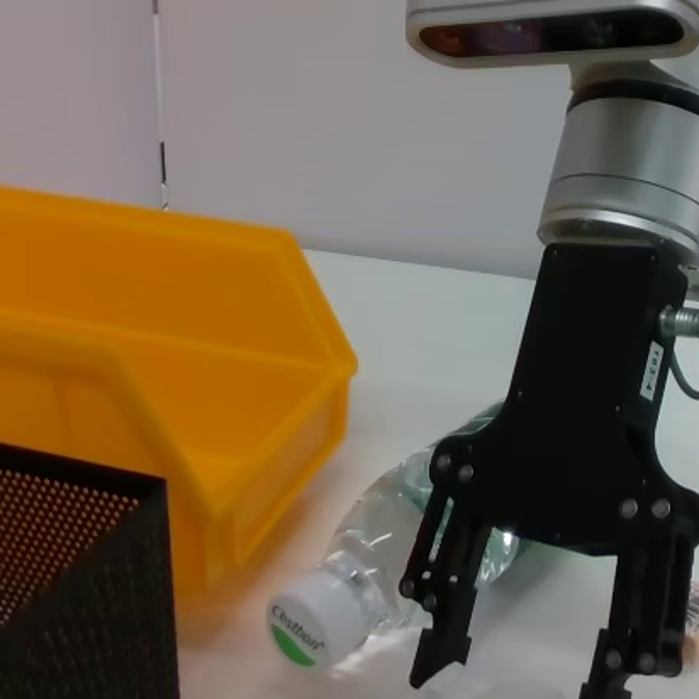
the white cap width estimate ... 1.3 in
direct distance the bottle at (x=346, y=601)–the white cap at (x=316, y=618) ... 0.5 in
